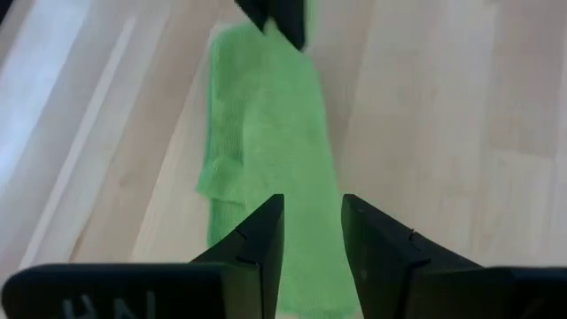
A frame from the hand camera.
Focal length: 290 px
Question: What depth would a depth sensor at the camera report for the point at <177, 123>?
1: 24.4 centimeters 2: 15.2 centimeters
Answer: 1: 24.4 centimeters

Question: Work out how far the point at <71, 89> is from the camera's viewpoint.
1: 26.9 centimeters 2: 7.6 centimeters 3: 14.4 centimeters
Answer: 1: 26.9 centimeters

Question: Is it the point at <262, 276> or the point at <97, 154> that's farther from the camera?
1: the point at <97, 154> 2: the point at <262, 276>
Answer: 1: the point at <97, 154>

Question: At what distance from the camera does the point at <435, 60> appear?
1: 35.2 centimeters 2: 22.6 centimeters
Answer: 2: 22.6 centimeters

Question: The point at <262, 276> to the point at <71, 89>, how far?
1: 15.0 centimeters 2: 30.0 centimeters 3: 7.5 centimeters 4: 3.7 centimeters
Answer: 2: 30.0 centimeters

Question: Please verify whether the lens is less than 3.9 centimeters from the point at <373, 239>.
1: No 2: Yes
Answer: 1: No

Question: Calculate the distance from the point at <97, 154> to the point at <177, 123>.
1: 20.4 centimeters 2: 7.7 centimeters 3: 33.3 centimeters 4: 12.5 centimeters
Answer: 2: 7.7 centimeters

